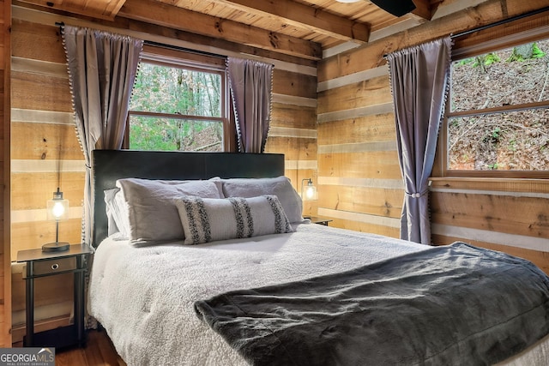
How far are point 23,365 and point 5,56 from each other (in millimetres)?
1737

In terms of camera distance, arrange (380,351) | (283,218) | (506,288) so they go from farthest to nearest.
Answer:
(283,218) → (506,288) → (380,351)

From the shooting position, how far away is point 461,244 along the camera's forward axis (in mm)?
2004

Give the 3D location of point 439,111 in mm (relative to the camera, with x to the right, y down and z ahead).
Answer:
(1335, -582, 2826)

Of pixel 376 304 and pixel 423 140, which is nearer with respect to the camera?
pixel 376 304

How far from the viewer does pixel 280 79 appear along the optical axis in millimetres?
3811

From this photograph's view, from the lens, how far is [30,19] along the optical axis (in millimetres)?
2486

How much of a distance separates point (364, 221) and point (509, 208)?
52.2 inches

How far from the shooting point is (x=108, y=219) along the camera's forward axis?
256cm

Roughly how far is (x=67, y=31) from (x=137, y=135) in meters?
0.89

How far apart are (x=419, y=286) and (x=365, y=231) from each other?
226cm

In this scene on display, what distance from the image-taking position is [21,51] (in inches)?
96.6

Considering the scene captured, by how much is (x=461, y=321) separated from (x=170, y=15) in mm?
3010

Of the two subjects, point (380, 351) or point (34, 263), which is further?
point (34, 263)

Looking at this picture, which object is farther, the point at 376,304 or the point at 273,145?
the point at 273,145

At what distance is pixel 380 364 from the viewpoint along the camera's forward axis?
0.92 meters

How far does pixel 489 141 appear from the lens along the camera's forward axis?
8.88ft

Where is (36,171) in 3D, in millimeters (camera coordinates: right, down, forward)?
(-1702, -80, 2500)

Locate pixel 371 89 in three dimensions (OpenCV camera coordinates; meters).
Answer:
(0.97, -0.93, 3.49)

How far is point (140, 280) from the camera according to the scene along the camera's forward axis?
161 cm

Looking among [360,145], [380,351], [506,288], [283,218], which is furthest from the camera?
[360,145]

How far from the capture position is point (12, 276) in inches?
94.4

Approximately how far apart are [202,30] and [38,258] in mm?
2248
